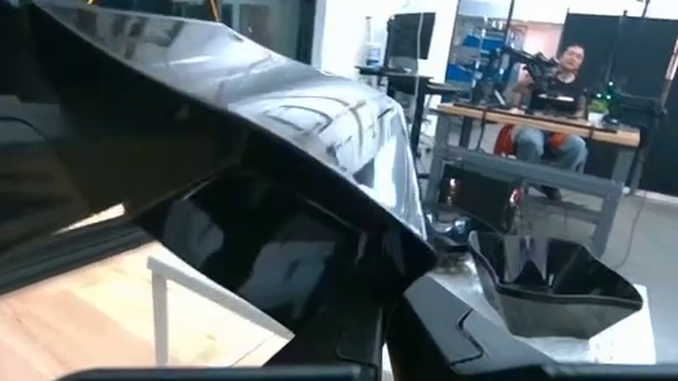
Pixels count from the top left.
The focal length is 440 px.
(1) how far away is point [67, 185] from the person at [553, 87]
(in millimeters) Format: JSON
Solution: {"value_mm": 3477}
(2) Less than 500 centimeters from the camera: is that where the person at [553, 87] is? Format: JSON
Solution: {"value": true}
